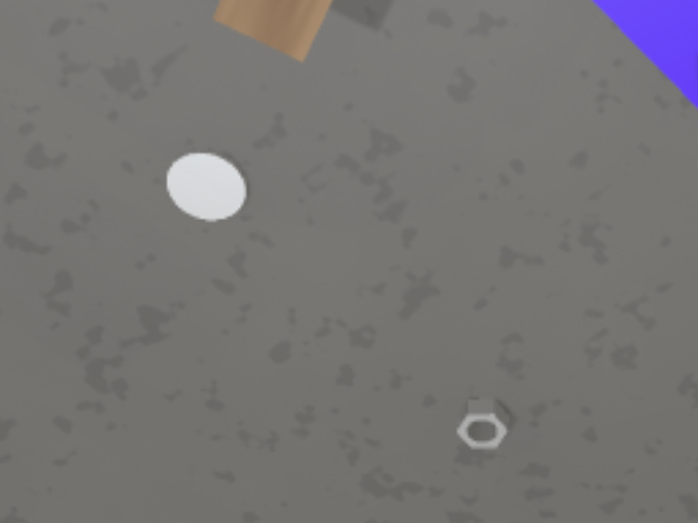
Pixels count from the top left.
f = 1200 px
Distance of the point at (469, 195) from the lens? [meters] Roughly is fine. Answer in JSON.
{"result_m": 0.31}
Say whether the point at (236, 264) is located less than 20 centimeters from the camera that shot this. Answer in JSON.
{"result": false}
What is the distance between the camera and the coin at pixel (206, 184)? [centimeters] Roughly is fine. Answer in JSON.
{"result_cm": 31}
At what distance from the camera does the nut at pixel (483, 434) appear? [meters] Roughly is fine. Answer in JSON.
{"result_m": 0.35}
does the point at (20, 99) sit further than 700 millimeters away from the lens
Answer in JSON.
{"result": false}
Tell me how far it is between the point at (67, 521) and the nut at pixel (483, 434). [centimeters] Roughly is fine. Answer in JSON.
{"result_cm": 14}
